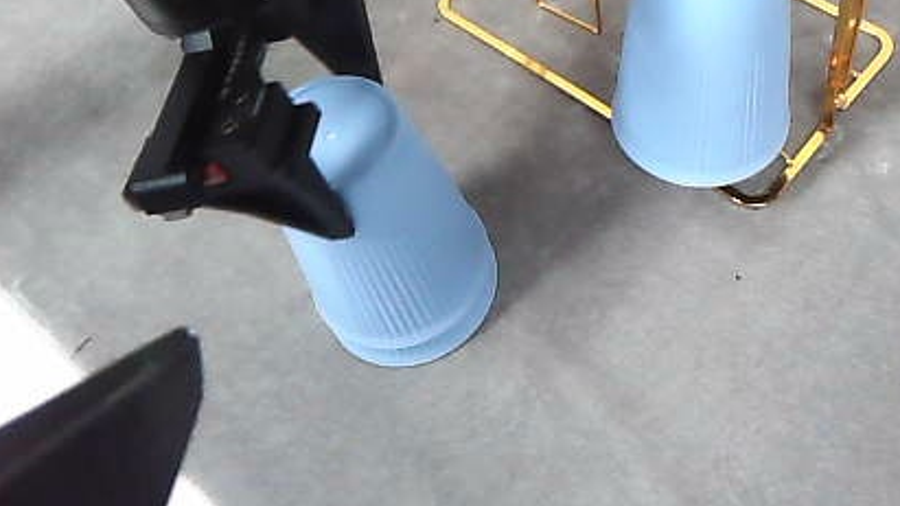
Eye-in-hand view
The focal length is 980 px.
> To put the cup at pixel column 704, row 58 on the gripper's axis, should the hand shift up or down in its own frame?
Down
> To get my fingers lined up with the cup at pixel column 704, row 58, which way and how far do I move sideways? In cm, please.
Right by 5.7cm
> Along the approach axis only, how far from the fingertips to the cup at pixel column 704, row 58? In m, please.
0.256m
